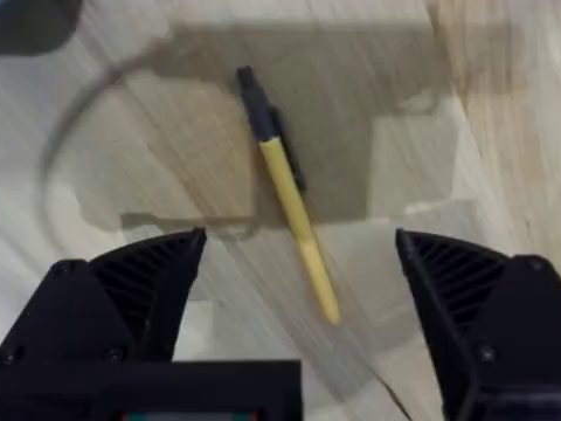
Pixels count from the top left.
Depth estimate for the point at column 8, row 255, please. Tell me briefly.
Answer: Estimated at 217 millimetres.
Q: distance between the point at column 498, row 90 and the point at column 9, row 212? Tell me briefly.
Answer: About 241 millimetres, straight-line.
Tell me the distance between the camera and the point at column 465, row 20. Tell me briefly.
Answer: About 188 millimetres from the camera.
